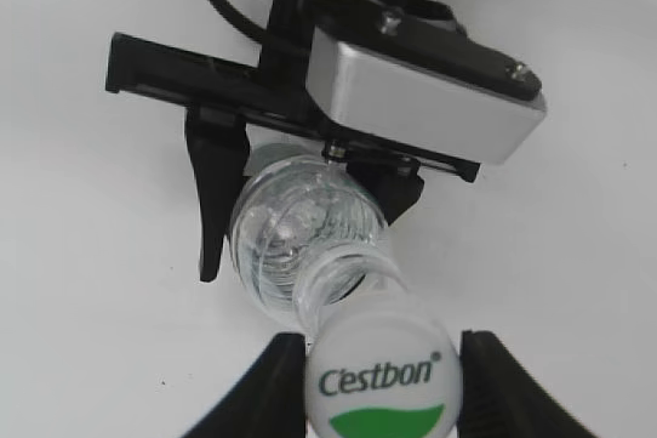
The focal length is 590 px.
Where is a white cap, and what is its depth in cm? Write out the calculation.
Location: (383, 382)
Endpoints: (306, 379), (461, 379)
Apparent span = 461 - 306 = 155 px
True span ≈ 2.9 cm
Depth = focal length * true span / apparent span = 590 * 2.9 / 155 = 11.0 cm
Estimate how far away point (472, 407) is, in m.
0.106
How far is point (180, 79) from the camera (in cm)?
21.9
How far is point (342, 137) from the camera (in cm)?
22.7
